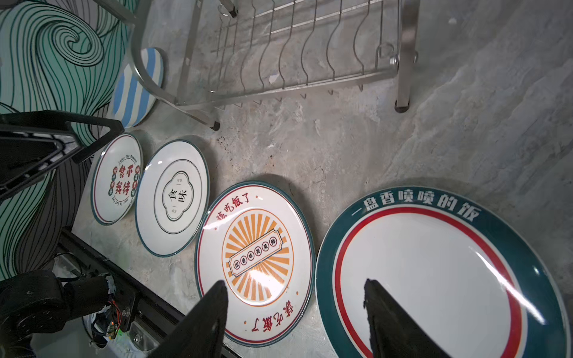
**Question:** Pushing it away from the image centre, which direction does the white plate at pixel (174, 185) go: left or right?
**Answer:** Left.

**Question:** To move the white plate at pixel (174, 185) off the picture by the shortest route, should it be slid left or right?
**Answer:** Left.

